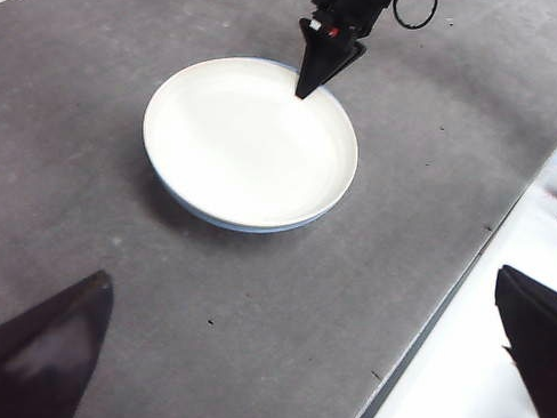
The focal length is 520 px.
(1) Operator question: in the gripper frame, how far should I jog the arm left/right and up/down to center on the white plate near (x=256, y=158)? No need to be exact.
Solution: 2 in to the left, 5 in down
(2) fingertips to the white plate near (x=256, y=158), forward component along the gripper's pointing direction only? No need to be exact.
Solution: about 16 in
